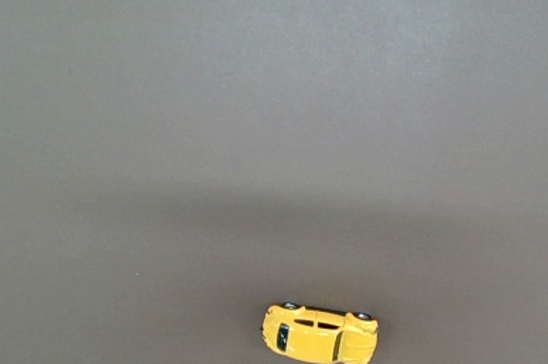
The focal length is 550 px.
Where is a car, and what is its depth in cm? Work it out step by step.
Location: (318, 335)
Endpoints: (263, 327), (376, 343)
Span in pixels = √((376 − 263)² + (343 − 327)²) = 114 px
Actual span ≈ 10.5 cm
Distance from the camera = focal length × actual span ÷ span in pixels = 550 × 10.5 ÷ 114 = 50.7 cm
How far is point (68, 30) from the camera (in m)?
0.47
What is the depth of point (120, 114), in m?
0.48
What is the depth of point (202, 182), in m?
0.49
